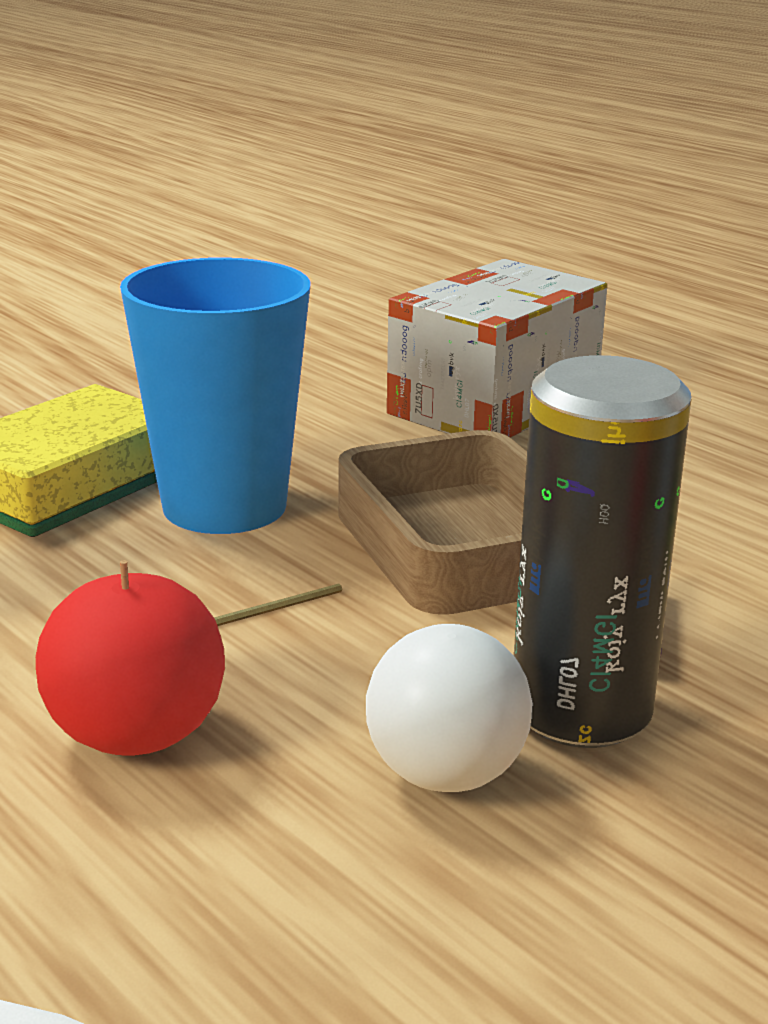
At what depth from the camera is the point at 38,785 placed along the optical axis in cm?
47.8

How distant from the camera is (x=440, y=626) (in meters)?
0.47

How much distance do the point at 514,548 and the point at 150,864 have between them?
21.5cm

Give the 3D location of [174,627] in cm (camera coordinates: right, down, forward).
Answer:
(-7.1, 3.9, 47.0)

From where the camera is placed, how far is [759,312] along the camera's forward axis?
96.7 cm

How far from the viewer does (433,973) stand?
402 mm

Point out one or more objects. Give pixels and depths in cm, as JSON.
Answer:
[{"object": "tray", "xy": [442, 510], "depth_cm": 67.0}, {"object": "sponge", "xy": [71, 458], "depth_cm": 64.9}]

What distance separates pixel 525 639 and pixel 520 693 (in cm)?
3.9

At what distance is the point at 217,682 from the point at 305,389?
360 mm

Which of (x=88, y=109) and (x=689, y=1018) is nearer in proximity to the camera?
(x=689, y=1018)

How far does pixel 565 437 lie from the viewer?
0.45 m

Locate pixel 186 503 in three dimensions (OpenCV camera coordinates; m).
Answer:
(-0.092, -0.004, 0.645)

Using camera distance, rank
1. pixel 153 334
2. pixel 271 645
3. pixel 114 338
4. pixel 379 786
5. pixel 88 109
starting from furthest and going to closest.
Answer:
pixel 88 109 > pixel 114 338 > pixel 153 334 > pixel 271 645 > pixel 379 786

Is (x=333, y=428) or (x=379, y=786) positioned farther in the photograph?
(x=333, y=428)

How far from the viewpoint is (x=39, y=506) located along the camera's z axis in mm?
640

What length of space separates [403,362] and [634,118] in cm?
97.8

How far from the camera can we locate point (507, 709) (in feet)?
1.49

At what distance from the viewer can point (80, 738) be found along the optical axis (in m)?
0.48
